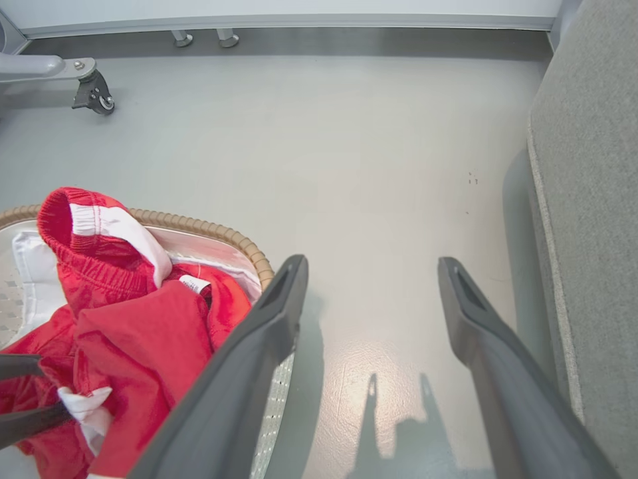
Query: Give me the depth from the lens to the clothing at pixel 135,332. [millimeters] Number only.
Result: 201
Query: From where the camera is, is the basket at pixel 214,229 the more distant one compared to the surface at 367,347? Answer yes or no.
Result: No.
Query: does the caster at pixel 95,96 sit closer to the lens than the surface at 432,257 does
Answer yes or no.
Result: No.
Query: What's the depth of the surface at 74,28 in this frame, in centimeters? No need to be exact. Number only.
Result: 61
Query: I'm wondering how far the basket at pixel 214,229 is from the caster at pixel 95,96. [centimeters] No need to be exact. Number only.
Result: 47
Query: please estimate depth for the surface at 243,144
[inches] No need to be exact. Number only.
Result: 20
